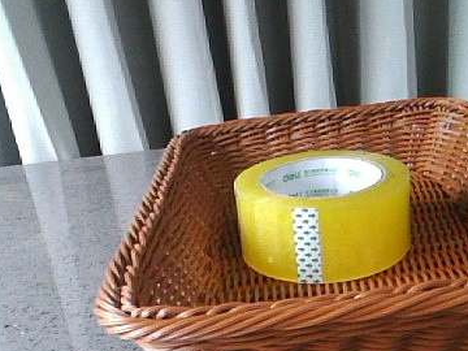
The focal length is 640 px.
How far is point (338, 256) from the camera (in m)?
0.374
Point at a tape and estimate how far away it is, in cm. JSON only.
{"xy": [323, 215], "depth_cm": 36.0}
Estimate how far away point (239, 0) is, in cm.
70.3
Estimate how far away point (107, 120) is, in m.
0.757
